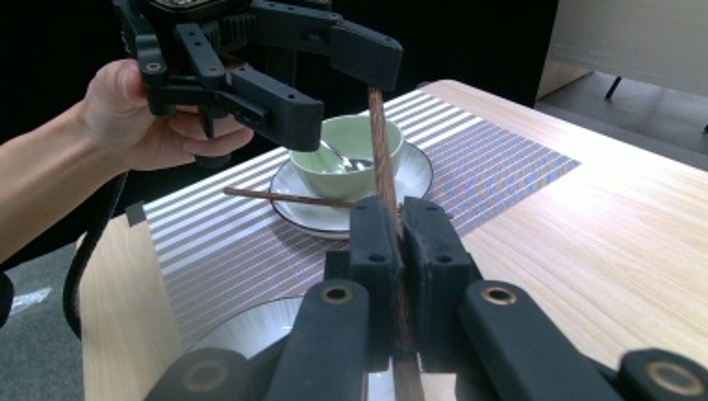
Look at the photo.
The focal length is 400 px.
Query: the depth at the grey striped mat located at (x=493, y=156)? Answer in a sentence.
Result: The distance from the camera to the grey striped mat located at (x=493, y=156) is 0.490 m.
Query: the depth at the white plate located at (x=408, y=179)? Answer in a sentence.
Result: The distance from the camera to the white plate located at (x=408, y=179) is 0.458 m.
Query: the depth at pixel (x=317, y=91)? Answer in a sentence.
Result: The distance from the camera to pixel (x=317, y=91) is 1.527 m.
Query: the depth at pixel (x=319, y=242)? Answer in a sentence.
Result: The distance from the camera to pixel (x=319, y=242) is 0.418 m.
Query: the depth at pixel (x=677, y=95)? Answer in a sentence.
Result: The distance from the camera to pixel (x=677, y=95) is 1.768 m.
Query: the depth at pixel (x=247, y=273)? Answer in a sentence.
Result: The distance from the camera to pixel (x=247, y=273) is 0.397 m.
